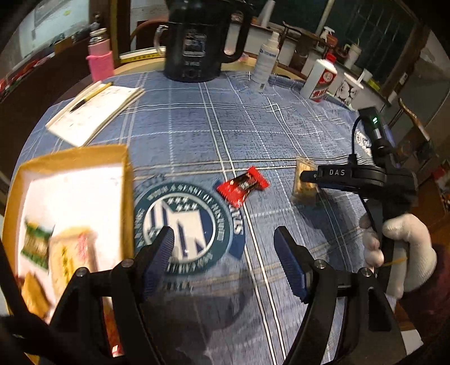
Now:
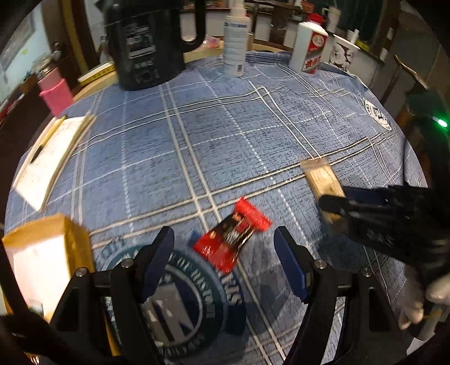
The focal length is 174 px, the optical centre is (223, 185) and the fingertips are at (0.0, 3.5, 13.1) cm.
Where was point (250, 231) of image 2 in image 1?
[255, 184]
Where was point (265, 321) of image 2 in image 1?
[258, 253]
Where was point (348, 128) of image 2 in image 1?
[333, 146]
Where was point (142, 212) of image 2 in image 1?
[183, 162]
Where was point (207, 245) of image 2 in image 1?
[226, 188]
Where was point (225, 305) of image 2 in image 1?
[231, 233]
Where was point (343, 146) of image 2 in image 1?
[327, 157]
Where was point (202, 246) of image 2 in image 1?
[222, 189]
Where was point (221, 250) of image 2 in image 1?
[235, 192]
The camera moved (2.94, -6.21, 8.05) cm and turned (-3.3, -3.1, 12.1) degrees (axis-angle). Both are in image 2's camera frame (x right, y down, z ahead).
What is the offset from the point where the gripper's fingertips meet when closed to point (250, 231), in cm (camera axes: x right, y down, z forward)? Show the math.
Match in image 1: (255, 184)
Lens distortion: small
Corrected for the turn = (255, 184) rotated by (3.3, 3.1, -12.1) degrees = (263, 166)
Parallax in y = 166 - 231 = -65 px
Pixels from centre = 166 - 185 = -19 px
Depth = (focal length · move down - pixels from centre · move ahead) / parallax = (174 · (-6.21) - (-19) · 8.05) / (-65) = (-1080.54 - (-152.95)) / (-65) = -927.59 / (-65) = 14.3 cm
Right of the camera = (x - centre x) · depth / focal length = (250 - 223) · 14.3 / 174 = 2.2 cm
Down from the camera = (y - centre y) · depth / focal length = (231 - 185) · 14.3 / 174 = 3.8 cm
From the fingertips = (right, down, depth) - fingertips = (2.2, 3.8, 14.3) - (0.0, 3.5, 13.1) = (2.2, 0.3, 1.2) cm
If I closed now, would that point be between the fingertips? maybe
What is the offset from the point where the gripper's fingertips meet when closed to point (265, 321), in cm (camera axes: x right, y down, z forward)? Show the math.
Match in image 1: (258, 253)
Lens distortion: too large to triangulate
Depth by eye ≈ 11.4 cm
Right of the camera ≈ 3.7 cm
Down from the camera ≈ 11.9 cm
From the fingertips = (right, down, depth) - fingertips = (3.7, 11.9, 11.4) - (0.0, 3.5, 13.1) = (3.7, 8.4, -1.7) cm
If I closed now, would that point be between the fingertips? no
